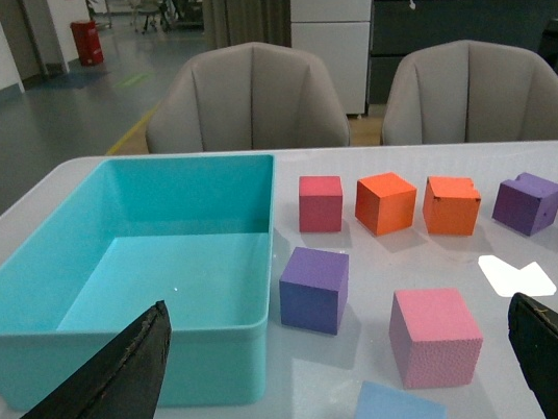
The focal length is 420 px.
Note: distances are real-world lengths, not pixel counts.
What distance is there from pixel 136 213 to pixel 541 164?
717 mm

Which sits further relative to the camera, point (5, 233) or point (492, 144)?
point (492, 144)

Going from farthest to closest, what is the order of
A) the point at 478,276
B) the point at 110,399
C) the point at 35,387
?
the point at 478,276 > the point at 35,387 > the point at 110,399

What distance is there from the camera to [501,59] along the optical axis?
0.988 metres

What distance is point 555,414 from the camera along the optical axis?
8.4 cm

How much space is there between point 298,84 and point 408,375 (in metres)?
0.779

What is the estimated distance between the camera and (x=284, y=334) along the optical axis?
1.395ft

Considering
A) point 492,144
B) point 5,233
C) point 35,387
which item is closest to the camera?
point 35,387

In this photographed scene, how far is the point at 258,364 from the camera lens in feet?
1.070

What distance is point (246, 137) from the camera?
105.6 centimetres

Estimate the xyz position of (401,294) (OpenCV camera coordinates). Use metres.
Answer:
(0.112, 0.077, 0.376)

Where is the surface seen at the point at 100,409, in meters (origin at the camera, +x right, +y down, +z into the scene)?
(-0.030, 0.034, 0.070)

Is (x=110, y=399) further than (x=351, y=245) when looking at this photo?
No

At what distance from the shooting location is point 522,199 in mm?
543

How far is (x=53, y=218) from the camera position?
0.451m

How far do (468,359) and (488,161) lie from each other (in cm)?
53.9

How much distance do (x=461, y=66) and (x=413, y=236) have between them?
63.7 cm

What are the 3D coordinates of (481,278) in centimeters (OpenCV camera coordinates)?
(24.1, 8.3, 48.6)

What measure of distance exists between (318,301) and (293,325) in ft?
0.160

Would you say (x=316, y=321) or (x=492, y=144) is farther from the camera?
(x=492, y=144)

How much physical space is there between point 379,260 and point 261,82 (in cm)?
64.4

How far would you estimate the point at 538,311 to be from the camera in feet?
0.289

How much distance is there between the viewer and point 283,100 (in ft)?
3.310
